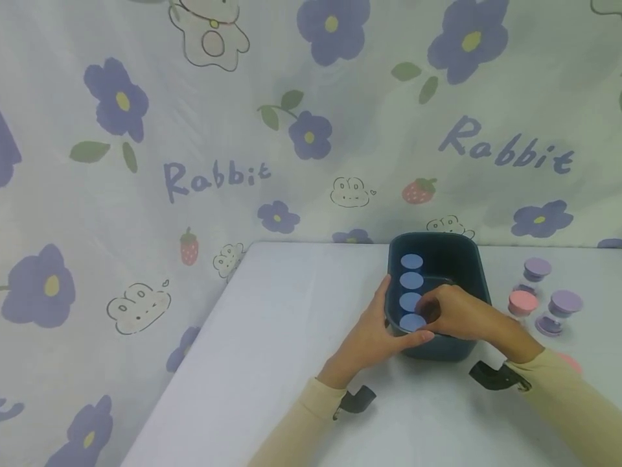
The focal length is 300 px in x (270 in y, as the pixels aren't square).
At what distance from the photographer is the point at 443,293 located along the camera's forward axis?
0.42 metres

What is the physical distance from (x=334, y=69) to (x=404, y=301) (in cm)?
45.4

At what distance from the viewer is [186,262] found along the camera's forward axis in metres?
0.65

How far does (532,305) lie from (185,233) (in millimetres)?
662

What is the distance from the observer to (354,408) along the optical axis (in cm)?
44.0

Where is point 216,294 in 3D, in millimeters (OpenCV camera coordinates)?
(-222, 161, 751)

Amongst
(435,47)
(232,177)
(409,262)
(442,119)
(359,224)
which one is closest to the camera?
(435,47)

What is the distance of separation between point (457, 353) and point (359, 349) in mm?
191

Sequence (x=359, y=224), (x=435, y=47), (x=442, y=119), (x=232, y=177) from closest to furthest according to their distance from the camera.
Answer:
(x=435, y=47) → (x=442, y=119) → (x=232, y=177) → (x=359, y=224)

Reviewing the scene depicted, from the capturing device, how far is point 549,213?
1.976ft

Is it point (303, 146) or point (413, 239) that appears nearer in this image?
point (413, 239)

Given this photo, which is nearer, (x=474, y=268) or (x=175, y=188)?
(x=474, y=268)

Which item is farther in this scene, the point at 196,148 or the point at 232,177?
the point at 232,177

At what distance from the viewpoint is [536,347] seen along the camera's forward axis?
0.34 metres

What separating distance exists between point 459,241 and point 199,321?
0.57 metres

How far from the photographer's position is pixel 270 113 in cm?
60.3

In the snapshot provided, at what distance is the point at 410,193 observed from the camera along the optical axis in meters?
0.65

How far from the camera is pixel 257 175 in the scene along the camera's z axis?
2.312 feet

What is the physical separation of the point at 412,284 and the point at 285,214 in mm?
391

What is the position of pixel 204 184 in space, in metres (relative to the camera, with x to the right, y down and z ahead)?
(-0.216, -0.111, 0.651)

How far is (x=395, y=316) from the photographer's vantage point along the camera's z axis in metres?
0.50

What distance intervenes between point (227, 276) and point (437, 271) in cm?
51.0

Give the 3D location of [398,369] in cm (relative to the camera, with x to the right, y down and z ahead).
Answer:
(15.4, 26.5, 51.6)
